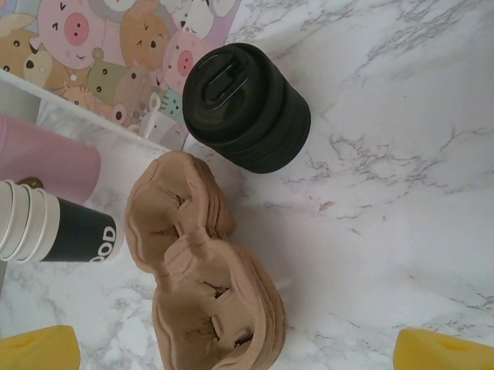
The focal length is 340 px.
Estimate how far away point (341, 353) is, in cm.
25.6
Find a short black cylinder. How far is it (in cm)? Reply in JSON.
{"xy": [245, 111], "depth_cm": 26.1}
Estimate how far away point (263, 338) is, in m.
0.222
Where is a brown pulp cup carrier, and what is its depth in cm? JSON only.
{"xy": [219, 324], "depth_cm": 29.7}
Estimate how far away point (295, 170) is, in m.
0.317
